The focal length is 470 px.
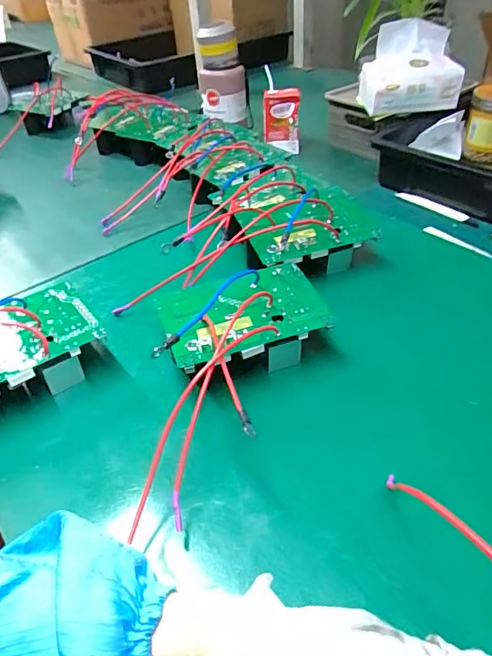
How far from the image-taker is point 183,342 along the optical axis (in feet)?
1.425

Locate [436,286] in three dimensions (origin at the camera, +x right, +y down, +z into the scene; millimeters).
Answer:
(237, -51, 578)

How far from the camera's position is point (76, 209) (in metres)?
0.790

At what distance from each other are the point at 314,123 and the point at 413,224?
886mm

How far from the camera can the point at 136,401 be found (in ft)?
1.487

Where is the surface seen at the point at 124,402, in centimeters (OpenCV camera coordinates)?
(-11.9, 7.2, 45.4)

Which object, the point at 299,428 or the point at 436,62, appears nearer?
the point at 299,428

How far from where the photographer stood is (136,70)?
4.752 feet

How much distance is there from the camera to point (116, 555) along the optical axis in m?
0.272

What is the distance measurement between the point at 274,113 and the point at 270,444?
2.237ft

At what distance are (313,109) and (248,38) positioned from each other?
34.1cm

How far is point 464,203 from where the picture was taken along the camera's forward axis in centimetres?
70.5

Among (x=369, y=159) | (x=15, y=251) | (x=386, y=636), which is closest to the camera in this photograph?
(x=386, y=636)

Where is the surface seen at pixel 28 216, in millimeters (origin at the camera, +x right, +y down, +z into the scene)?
(-370, -189, 793)

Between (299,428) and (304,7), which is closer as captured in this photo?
(299,428)

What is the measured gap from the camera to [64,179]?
88.9cm

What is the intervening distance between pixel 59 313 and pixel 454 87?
70.3 centimetres

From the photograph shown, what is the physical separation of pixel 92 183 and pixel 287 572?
76.9 centimetres

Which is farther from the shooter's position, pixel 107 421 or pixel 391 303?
pixel 391 303

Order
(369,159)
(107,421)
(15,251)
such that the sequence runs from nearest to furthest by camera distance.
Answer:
(107,421) < (15,251) < (369,159)

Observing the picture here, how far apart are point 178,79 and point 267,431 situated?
1.294m

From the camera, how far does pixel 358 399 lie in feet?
1.513

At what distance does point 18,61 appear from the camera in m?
1.592
